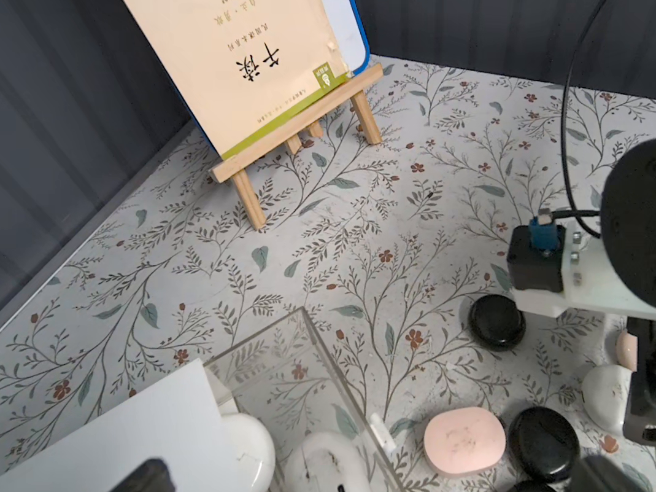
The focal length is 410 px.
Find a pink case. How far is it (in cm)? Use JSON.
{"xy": [465, 434], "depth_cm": 29.4}
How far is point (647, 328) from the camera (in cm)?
21.7
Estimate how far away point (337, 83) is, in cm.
44.1
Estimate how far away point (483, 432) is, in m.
0.295
